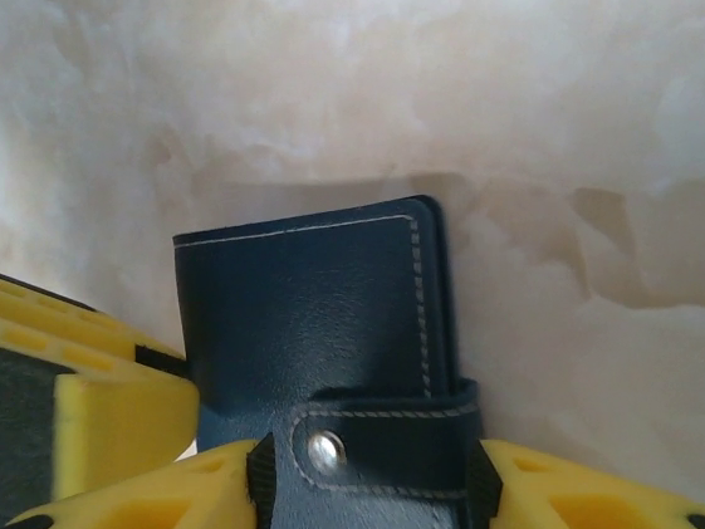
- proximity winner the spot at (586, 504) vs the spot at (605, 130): the spot at (586, 504)
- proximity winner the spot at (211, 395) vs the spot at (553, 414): the spot at (553, 414)
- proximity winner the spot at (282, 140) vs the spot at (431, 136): the spot at (431, 136)
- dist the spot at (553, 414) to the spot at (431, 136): 7 cm
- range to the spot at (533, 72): 10 cm
